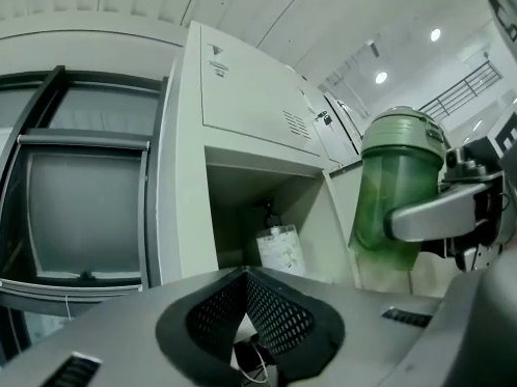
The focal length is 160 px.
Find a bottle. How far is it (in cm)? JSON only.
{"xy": [280, 248], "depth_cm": 22.8}
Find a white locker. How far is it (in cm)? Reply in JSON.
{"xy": [182, 181], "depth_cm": 13.4}
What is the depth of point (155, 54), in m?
0.846
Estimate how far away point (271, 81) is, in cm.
34.1
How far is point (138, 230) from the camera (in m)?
0.642
